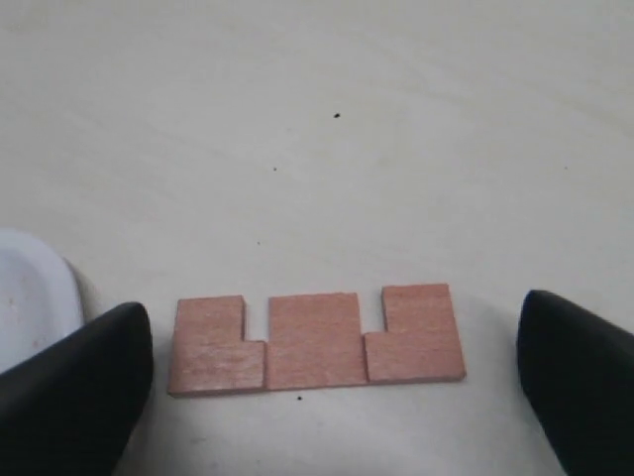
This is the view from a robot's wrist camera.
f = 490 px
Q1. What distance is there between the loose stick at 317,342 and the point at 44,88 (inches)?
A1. 5.6 inches

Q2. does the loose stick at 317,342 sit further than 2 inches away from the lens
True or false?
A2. true

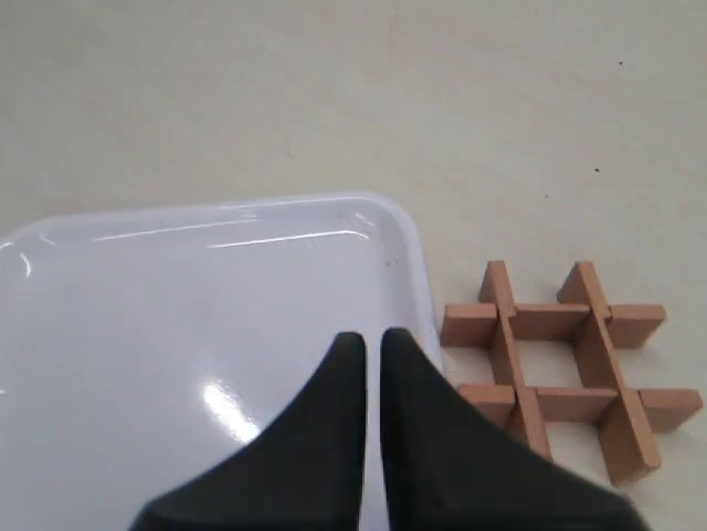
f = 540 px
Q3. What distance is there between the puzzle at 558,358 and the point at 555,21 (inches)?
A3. 9.5 inches

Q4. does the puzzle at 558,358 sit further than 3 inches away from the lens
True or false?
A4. true

